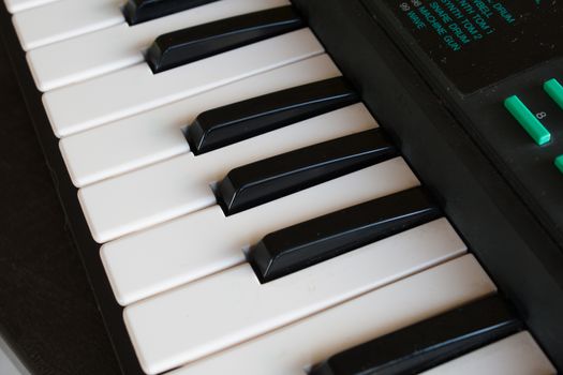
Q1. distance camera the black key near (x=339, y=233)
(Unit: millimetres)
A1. 288

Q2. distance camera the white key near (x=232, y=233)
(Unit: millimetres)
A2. 292

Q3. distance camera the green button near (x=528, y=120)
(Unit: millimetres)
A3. 279

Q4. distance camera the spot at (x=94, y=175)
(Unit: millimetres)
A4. 306

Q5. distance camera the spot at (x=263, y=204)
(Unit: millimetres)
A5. 297

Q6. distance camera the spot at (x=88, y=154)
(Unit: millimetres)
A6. 310

